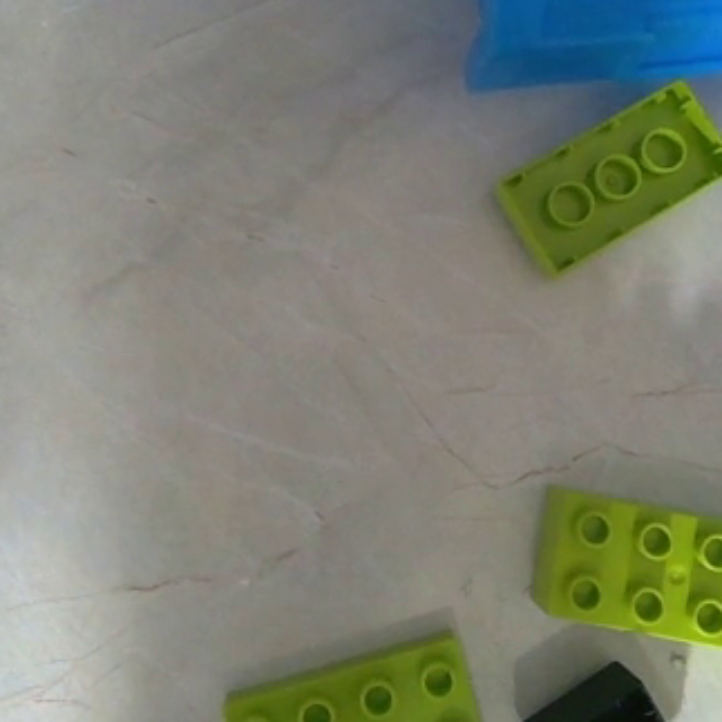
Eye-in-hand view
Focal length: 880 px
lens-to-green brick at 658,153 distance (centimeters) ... 25.5
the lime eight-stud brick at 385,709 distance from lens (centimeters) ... 22.2
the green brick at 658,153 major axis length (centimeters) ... 6.6
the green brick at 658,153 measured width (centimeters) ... 3.0
